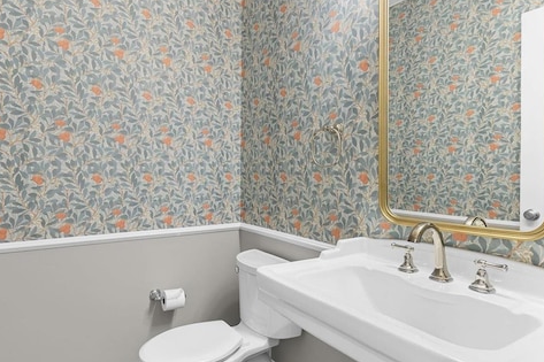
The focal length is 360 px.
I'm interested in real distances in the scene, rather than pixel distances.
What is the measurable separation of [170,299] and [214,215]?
549 millimetres

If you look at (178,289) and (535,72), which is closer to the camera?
(535,72)

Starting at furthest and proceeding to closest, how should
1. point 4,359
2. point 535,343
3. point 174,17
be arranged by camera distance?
point 174,17 → point 4,359 → point 535,343

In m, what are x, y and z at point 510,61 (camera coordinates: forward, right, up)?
(1.10, 0.69, 0.35)

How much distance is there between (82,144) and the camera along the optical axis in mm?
1700

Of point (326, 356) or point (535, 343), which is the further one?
point (326, 356)

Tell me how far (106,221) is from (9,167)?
0.50 meters

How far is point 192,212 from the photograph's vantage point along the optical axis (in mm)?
2075

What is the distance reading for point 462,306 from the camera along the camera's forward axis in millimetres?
1063

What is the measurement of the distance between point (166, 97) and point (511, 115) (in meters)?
1.57

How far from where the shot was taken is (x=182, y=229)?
6.66 ft

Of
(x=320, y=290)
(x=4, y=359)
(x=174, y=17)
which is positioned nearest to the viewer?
(x=320, y=290)

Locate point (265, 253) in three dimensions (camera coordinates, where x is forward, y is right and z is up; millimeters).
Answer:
(1958, -44, -395)

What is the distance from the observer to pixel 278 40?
1.95 meters

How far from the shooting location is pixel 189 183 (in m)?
2.06

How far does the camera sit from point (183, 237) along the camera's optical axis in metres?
2.03

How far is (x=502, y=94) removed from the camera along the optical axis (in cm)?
113

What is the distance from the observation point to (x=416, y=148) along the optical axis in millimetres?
1348

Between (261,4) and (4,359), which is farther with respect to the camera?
(261,4)

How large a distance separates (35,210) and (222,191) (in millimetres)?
1013

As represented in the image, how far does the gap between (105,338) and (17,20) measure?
160 centimetres

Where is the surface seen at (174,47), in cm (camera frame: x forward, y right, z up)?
(197, -56, 76)

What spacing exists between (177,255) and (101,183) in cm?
59
